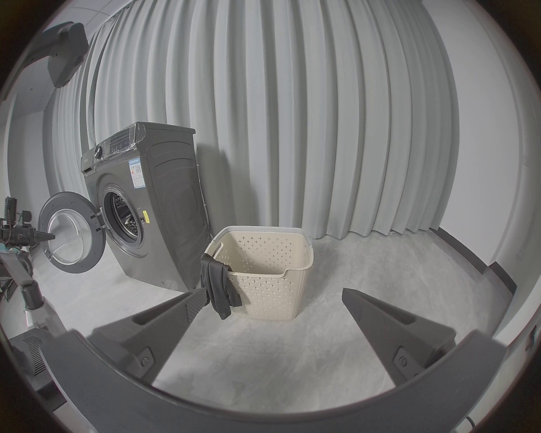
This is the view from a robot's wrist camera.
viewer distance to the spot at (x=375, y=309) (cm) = 6.3
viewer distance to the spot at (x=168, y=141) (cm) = 52.1
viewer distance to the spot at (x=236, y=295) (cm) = 47.9
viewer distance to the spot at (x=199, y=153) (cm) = 88.7
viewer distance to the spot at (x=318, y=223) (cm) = 109.8
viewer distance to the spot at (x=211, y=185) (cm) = 101.3
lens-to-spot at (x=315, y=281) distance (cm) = 78.8
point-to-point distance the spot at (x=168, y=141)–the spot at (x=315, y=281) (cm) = 104.0
